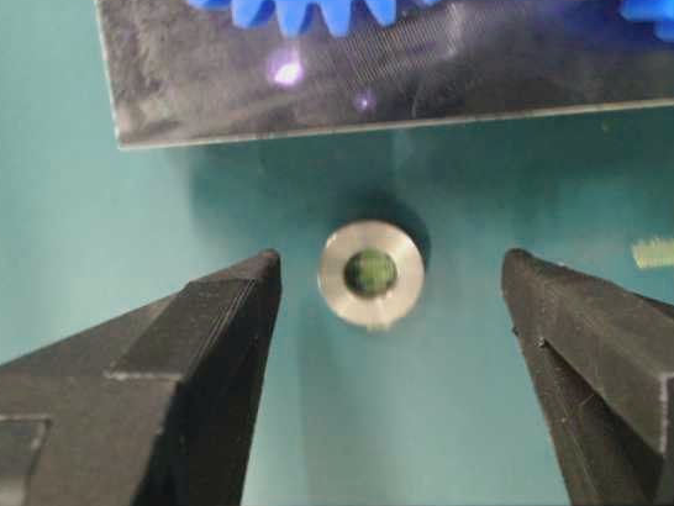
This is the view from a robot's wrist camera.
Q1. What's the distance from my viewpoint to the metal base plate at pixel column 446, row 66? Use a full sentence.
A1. In camera coordinates, the metal base plate at pixel column 446, row 66 has a depth of 0.147 m.

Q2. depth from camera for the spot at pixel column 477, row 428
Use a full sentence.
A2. From where the picture was taken, the spot at pixel column 477, row 428 is about 0.195 m away.

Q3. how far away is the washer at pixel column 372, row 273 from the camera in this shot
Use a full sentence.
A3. The washer at pixel column 372, row 273 lies at roughly 0.183 m from the camera.

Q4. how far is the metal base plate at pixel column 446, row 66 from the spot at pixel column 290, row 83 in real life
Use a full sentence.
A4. In the real scene, the spot at pixel column 290, row 83 and the metal base plate at pixel column 446, row 66 are separated by 0.029 m, point to point.

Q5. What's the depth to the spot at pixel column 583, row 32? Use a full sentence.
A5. From the lens, the spot at pixel column 583, row 32 is about 0.144 m away.

